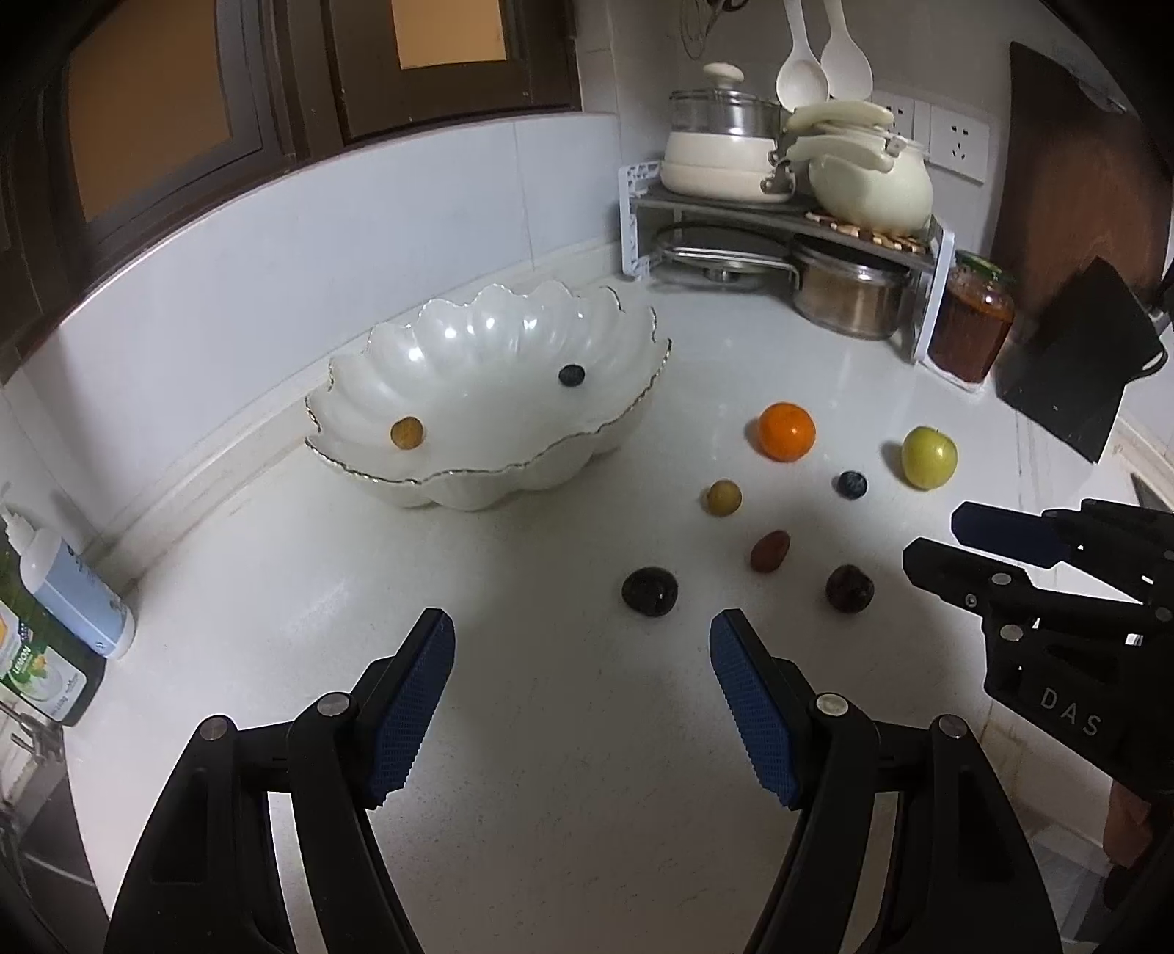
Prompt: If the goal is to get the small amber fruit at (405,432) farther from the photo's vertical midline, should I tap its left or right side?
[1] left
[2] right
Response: [2]

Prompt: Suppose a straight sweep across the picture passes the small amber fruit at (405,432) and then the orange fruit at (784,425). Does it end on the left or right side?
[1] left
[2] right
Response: [2]

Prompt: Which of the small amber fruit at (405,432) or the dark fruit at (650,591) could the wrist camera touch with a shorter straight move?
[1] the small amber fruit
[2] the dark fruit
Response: [2]

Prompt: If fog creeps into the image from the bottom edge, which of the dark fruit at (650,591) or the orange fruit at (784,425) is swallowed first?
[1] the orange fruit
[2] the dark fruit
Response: [2]

